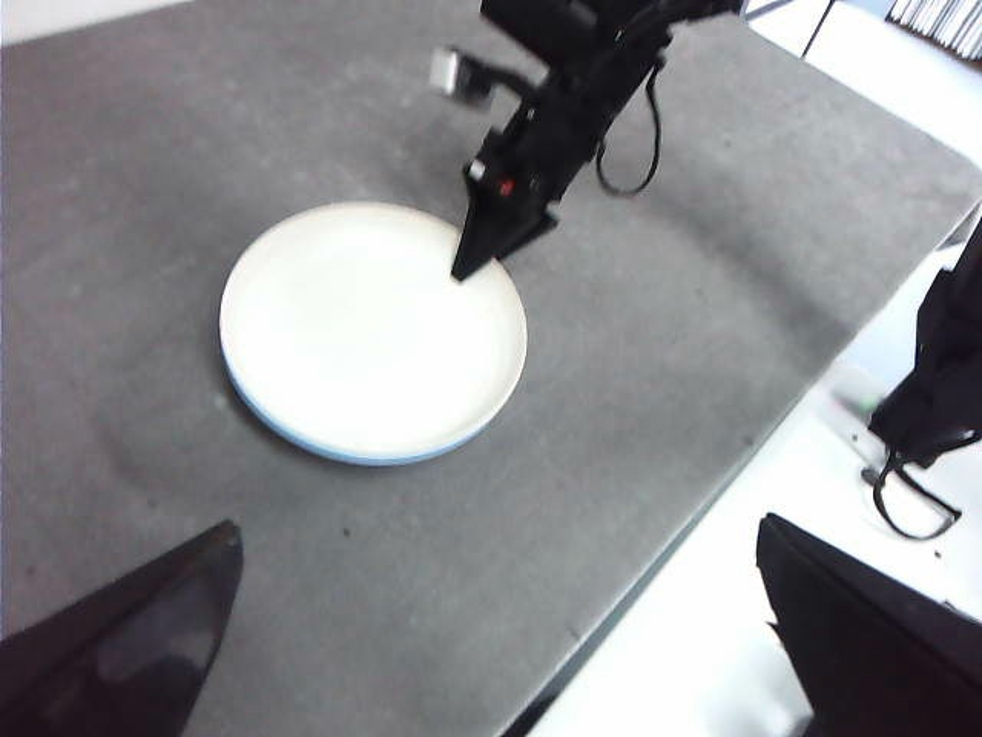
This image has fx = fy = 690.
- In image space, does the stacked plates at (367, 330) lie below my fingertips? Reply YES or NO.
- NO.
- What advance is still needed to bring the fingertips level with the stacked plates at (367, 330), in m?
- 0.392 m.
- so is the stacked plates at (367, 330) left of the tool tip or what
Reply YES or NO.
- YES.
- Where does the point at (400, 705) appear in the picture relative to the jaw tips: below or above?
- Below.
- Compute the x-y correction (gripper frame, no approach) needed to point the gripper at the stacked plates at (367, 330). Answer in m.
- Left 0.102 m; down 0.084 m.
